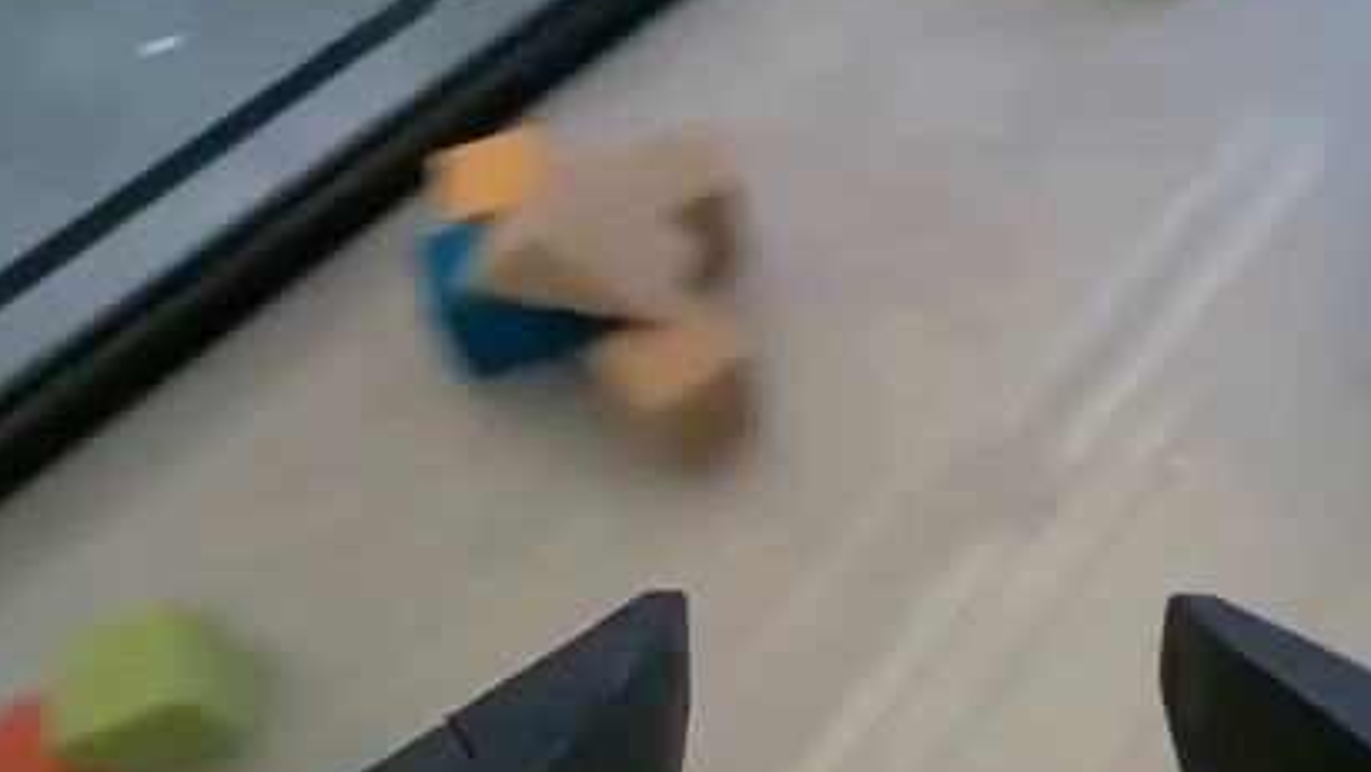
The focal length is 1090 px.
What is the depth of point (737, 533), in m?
0.282
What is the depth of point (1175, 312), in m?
0.308
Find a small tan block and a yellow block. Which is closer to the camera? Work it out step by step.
Small tan block: at (673, 369), depth ≈ 27.4 cm
Yellow block: at (489, 172), depth ≈ 30.9 cm
Comparison: 27.4 < 30.9
Closer: small tan block
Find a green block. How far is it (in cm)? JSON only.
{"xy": [155, 690], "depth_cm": 24.0}
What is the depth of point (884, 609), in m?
0.269
